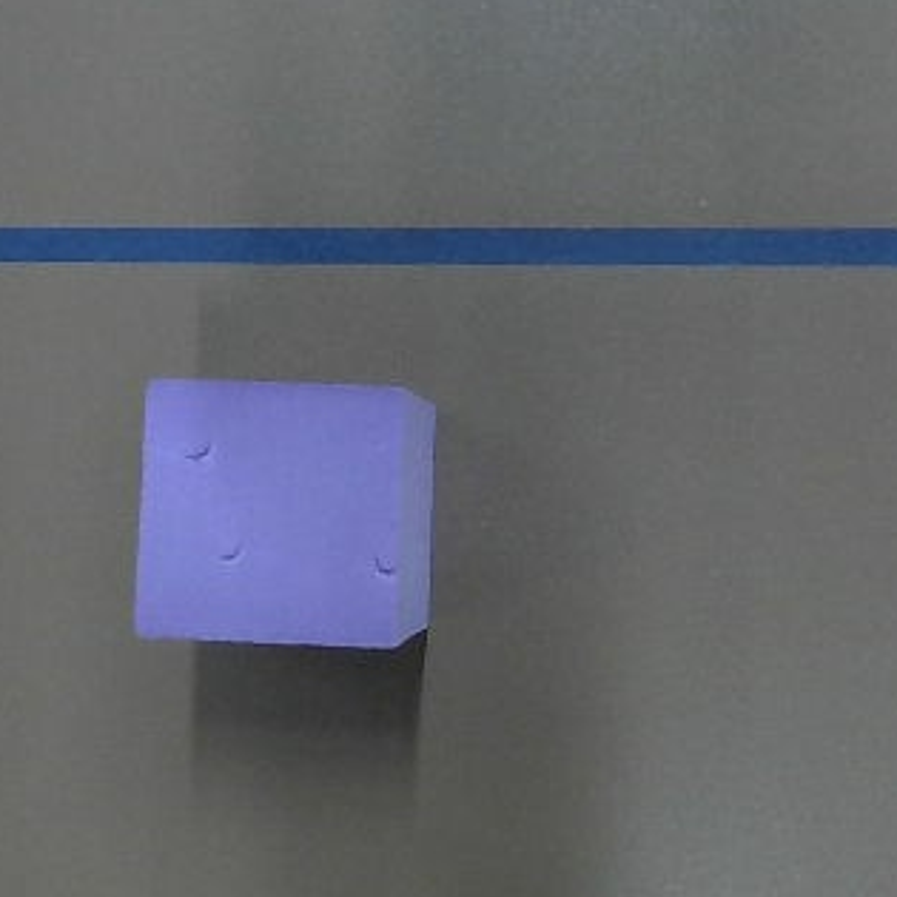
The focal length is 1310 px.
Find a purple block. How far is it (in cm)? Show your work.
Location: (283, 491)
Endpoints: (281, 641), (290, 385)
Size in pixels = √((290 − 281)² + (641 − 385)²) = 256 px
Actual size ≈ 5.9 cm
Depth = focal length × actual size ÷ size in pixels = 1310 × 5.9 ÷ 256 = 30.2 cm
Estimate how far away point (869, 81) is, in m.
0.351
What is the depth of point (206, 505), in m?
0.302
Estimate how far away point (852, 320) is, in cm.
35.0
